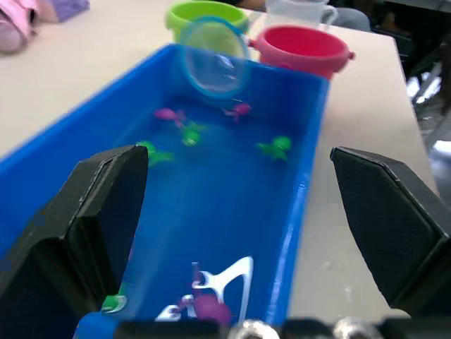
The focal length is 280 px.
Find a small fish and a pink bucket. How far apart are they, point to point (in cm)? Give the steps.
Small fish: pixel (165, 113), depth ~ 32.1 cm
Pink bucket: pixel (280, 40), depth ~ 35.7 cm
Gap in the image plane ~ 17.5 cm
Depth gap = 35.7 - 32.1 = 3.6 cm
Distance = sqrt(gap in the image plane**2 + depth gap**2) = sqrt(17.5**2 + 3.6**2) = 17.9 cm
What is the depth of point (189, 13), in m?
0.38
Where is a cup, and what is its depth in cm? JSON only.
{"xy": [292, 15], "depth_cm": 43.7}
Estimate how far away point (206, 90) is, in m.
0.30
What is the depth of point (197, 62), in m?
0.30
